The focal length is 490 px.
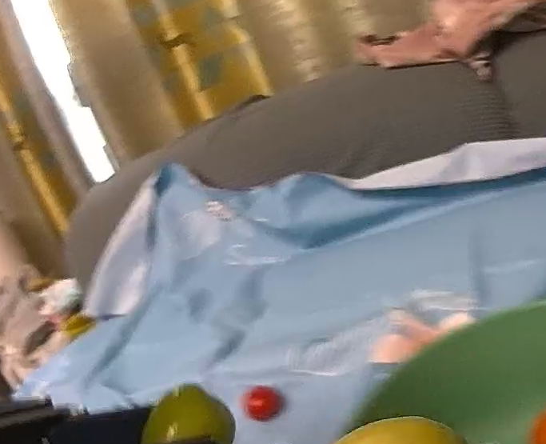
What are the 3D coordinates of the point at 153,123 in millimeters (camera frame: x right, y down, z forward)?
(-304, -253, 1208)

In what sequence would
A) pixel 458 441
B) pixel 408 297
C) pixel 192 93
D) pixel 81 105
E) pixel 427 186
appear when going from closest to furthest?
pixel 458 441
pixel 408 297
pixel 427 186
pixel 192 93
pixel 81 105

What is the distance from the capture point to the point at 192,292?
0.652 metres

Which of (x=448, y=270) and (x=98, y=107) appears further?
(x=98, y=107)

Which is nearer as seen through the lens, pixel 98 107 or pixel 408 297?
pixel 408 297

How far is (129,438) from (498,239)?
0.396 meters

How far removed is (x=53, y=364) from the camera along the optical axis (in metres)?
0.702

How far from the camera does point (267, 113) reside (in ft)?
2.363

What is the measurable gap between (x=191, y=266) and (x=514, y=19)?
0.545 metres

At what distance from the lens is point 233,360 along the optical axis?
431 millimetres

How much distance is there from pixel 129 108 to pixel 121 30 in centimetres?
20.3

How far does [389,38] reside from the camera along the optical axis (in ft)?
2.370

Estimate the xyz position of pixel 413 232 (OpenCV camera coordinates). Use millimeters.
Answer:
(163, 10, 560)

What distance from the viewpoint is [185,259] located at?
0.697 m

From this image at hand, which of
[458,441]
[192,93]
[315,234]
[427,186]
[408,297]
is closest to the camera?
[458,441]

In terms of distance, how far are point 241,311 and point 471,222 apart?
0.270 metres

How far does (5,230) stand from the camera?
48.80 inches

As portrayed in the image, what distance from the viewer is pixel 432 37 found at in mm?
662

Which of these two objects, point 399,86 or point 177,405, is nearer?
point 177,405

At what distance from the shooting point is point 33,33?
1.110 m

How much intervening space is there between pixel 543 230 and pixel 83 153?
111.1 centimetres

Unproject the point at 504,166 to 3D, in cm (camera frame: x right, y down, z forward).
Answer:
(26.6, -7.5, 53.4)

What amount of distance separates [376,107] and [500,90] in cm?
16.2
